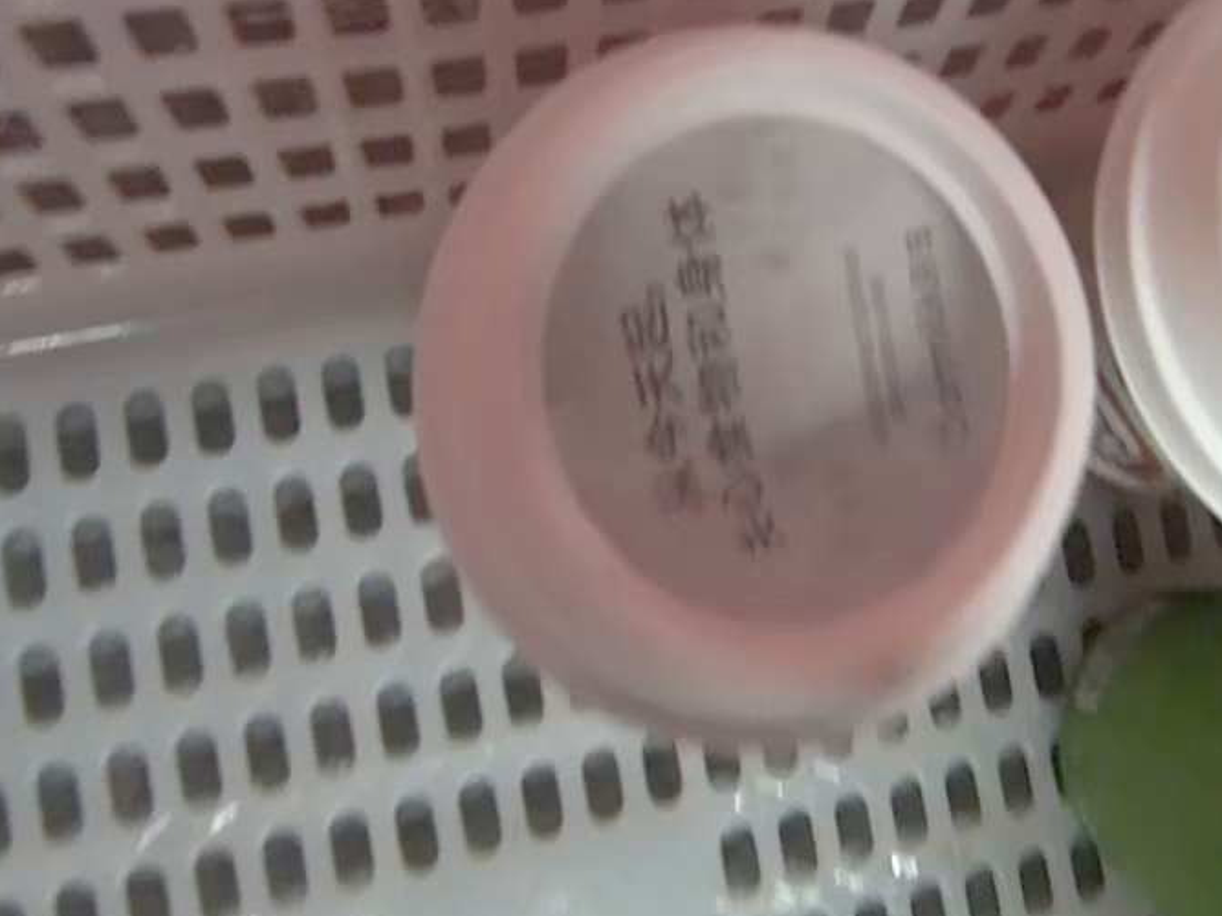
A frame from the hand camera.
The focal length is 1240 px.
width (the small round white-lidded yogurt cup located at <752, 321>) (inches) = 2.7
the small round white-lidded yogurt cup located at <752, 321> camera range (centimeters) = 13.3
